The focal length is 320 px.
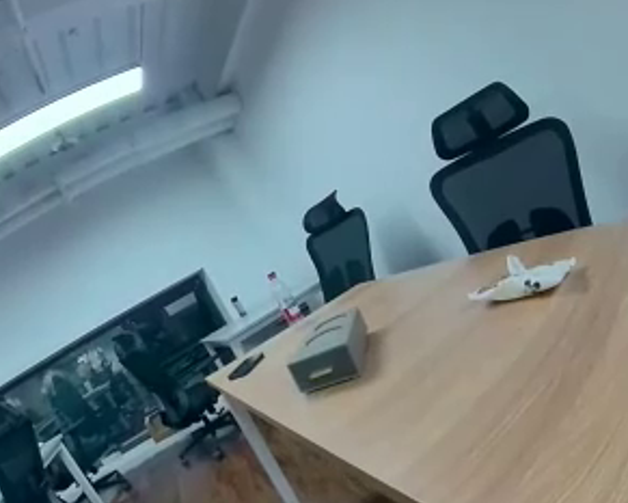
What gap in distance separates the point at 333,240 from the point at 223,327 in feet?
5.46

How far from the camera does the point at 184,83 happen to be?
9.954 ft

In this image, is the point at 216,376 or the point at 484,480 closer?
the point at 484,480

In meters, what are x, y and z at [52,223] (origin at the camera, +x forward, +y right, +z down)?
(2.484, -2.354, -0.425)

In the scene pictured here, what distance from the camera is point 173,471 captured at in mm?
1895

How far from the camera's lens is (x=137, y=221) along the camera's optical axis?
287.8 centimetres

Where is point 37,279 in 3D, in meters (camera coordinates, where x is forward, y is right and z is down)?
(2.298, -2.460, 0.098)

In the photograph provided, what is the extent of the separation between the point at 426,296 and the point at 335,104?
1727mm

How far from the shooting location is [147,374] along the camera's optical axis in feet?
6.29

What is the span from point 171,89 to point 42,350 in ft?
9.18

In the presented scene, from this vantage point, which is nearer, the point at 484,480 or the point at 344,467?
the point at 484,480

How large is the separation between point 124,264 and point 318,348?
2.76 metres

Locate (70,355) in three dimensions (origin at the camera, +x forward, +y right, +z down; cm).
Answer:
(232.9, -221.8, 85.5)

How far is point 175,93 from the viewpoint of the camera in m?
3.10

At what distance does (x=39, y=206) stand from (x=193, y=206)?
1442 millimetres

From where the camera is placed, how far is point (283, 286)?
125.5 centimetres

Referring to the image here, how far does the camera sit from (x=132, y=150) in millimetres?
2451

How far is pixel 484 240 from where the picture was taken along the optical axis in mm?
1245

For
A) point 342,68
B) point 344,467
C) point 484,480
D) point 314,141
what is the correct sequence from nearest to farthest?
point 484,480
point 344,467
point 342,68
point 314,141

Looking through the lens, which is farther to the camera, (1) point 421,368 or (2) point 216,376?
(2) point 216,376

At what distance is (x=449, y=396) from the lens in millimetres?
385

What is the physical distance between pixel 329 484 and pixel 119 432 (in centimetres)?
233.2

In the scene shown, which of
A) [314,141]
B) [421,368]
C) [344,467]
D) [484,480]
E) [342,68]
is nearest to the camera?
[484,480]
